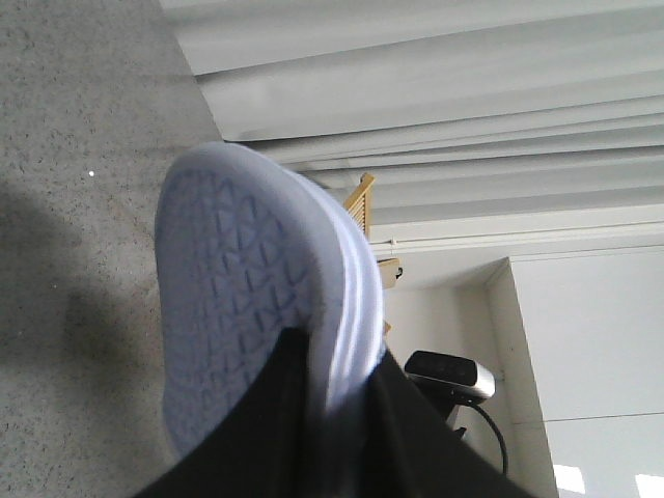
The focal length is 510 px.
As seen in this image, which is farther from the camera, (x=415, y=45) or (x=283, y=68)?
(x=283, y=68)

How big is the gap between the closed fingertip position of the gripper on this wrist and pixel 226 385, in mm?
65

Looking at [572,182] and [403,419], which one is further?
[572,182]

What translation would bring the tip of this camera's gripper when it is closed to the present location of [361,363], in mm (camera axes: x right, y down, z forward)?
(6, -7, -19)

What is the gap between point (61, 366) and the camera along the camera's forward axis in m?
0.372

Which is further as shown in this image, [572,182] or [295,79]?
[572,182]

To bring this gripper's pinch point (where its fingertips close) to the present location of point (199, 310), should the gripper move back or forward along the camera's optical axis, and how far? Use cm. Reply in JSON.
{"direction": "forward", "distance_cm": 6.1}

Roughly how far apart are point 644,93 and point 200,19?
711 mm

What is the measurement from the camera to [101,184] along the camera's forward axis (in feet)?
1.476

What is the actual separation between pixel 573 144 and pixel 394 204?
40.6 centimetres

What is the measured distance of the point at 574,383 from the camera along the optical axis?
1.439 meters

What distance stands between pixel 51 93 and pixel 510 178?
992 mm

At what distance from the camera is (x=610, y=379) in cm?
143.1

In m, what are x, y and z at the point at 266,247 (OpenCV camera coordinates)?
(-0.018, 0.005, 0.137)

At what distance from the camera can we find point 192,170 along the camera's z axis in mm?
170

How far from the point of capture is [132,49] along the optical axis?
537mm

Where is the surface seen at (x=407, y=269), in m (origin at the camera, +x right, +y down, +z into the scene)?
(0.248, 0.136, 1.696)

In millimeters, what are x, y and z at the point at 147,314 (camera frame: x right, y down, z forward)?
(-191, 89, 530)

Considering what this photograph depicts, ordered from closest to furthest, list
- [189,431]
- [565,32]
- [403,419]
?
[403,419] → [189,431] → [565,32]

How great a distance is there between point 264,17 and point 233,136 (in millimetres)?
279

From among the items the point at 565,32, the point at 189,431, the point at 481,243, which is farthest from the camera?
the point at 481,243

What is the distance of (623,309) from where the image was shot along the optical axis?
4.872 ft

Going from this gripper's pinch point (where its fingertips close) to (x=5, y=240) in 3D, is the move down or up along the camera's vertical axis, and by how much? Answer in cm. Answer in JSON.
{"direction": "up", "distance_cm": 2.6}

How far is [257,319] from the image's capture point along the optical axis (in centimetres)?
14.5

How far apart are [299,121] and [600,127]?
55.4 cm

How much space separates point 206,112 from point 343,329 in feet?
2.553

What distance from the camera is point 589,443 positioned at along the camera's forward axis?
1.383 metres
